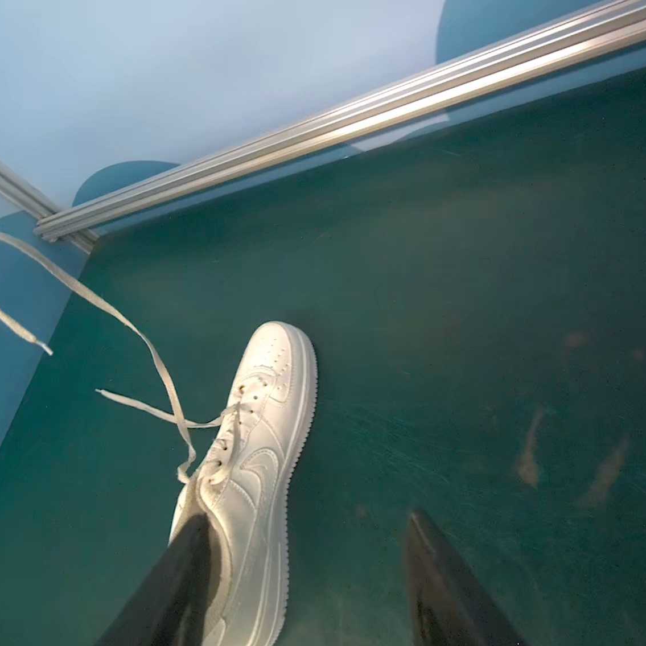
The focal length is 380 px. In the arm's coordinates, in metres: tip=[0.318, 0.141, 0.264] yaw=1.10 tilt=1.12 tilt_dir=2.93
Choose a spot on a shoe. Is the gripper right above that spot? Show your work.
Shoe: at (241, 477)
Spot straight below the gripper: (459, 565)
Offset right in the picture ~ -0.142 m
Offset up in the picture ~ 0.058 m
Picture right, in the arm's axes = (cos(yaw), sin(yaw)) = (cos(1.10), sin(1.10)) = (0.454, 0.891)
Picture up, in the arm's axes = (-sin(yaw), cos(yaw)) = (-0.891, 0.454)
Move = offset right * picture right + offset up * picture up = -0.142 * (0.454, 0.891) + 0.058 * (-0.891, 0.454) = (-0.116, -0.100) m
Target = tip + move = (0.318, 0.141) + (-0.116, -0.100) = (0.202, 0.041) m
Length of the move = sqrt((-0.116)**2 + (-0.100)**2) = 0.153 m
Lined up (within 0.02 m)? 0.153 >= 0.02, so no
